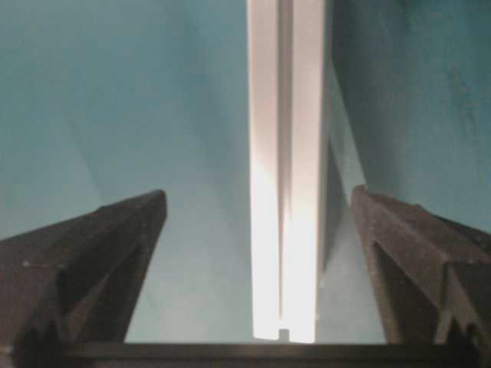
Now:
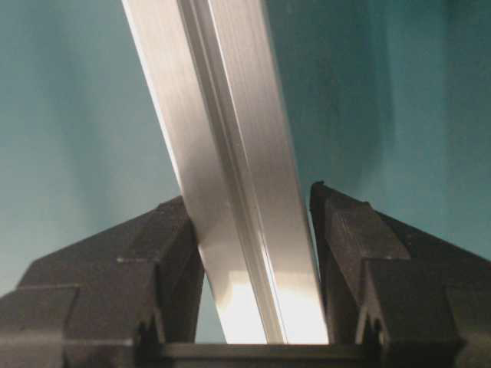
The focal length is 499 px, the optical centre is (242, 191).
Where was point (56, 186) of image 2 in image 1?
[210, 215]
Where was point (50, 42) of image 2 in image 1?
[201, 87]
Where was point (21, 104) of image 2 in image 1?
[178, 145]
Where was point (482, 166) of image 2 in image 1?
out of view
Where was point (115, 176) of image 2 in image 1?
hidden
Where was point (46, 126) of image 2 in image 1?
[199, 162]
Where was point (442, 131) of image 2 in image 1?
out of view
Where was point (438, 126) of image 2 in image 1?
out of view
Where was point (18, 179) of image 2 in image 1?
[177, 211]
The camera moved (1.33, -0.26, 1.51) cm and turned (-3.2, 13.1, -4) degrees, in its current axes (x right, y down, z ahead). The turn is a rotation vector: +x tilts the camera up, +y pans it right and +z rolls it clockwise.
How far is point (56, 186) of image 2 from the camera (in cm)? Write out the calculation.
In image 1: (210, 215)
Lens distortion: small
Without the rotation = (210, 215) rotated by (3.2, -13.1, 4) degrees = (91, 181)
Shift in x = 91 - 56 = 35 px
Pixels from centre = 91 - 242 = -151 px
Depth = (focal length * move right - pixels from centre * move ahead) / shift = (499 * 1.33 - (-151) * 1.51) / 35 = (663.67 - (-228.01)) / 35 = 891.68 / 35 = 25.5 cm
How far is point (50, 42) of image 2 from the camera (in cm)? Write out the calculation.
In image 1: (201, 87)
Lens distortion: small
Without the rotation = (201, 87) rotated by (3.2, -13.1, 4) degrees = (89, 45)
Shift in x = 89 - 50 = 39 px
Pixels from centre = 89 - 242 = -153 px
Depth = (focal length * move right - pixels from centre * move ahead) / shift = (499 * 1.33 - (-153) * 1.51) / 39 = (663.67 - (-231.03)) / 39 = 894.7 / 39 = 22.9 cm
